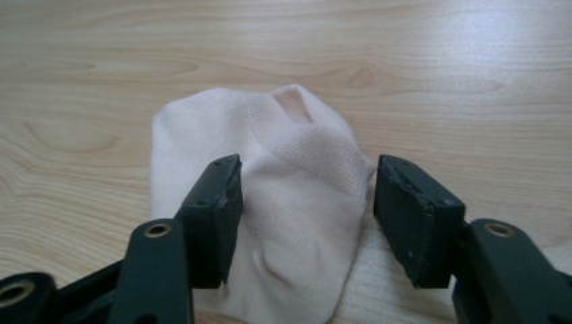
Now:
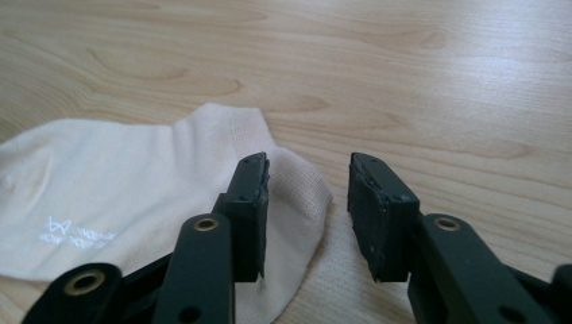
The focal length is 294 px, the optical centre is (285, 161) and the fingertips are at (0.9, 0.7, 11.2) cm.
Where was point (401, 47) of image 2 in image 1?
[328, 90]
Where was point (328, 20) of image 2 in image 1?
[256, 65]
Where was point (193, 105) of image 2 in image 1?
[123, 180]
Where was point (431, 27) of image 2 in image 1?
[357, 62]
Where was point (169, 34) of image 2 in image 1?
[102, 97]
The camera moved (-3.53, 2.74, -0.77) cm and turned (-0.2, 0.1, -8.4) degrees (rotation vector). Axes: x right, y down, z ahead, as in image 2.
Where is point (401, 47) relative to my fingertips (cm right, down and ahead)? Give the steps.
Same point in image 1: (328, 90)
Lens distortion: small
With the camera's turn undone = (328, 90) rotated by (0.2, -0.1, 8.4) degrees = (338, 96)
Shift in x = 338 - 401 = -63 px
Pixels from centre = 338 - 285 = 53 px
Depth = (focal length * move right - pixels from centre * move ahead) / shift = (294 * (-3.53) - 53 * (-0.77)) / (-63) = (-1037.82 - (-40.81)) / (-63) = -997.01 / (-63) = 15.8 cm
Right of the camera = (x - centre x) * depth / focal length = (401 - 285) * 15.8 / 294 = 6.2 cm
Down from the camera = (y - centre y) * depth / focal length = (47 - 161) * 15.8 / 294 = -6.1 cm
Offset = (right, down, depth) - fingertips = (6.2, -6.1, 15.8) - (0.9, 0.7, 11.2) = (5.3, -6.8, 4.6) cm
Between the fingers? no
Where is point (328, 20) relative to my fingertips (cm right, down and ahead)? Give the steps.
Same point in image 1: (256, 65)
Lens distortion: small
With the camera's turn undone = (256, 65) rotated by (0.2, -0.1, 8.4) degrees = (270, 61)
Shift in x = 270 - 328 = -58 px
Pixels from centre = 270 - 285 = -15 px
Depth = (focal length * move right - pixels from centre * move ahead) / shift = (294 * (-3.53) - (-15) * (-0.77)) / (-58) = (-1037.82 - 11.55) / (-58) = -1049.37 / (-58) = 18.1 cm
Right of the camera = (x - centre x) * depth / focal length = (328 - 285) * 18.1 / 294 = 2.6 cm
Down from the camera = (y - centre y) * depth / focal length = (20 - 161) * 18.1 / 294 = -8.7 cm
Offset = (right, down, depth) - fingertips = (2.6, -8.7, 18.1) - (0.9, 0.7, 11.2) = (1.7, -9.4, 6.9) cm
Between the fingers? no
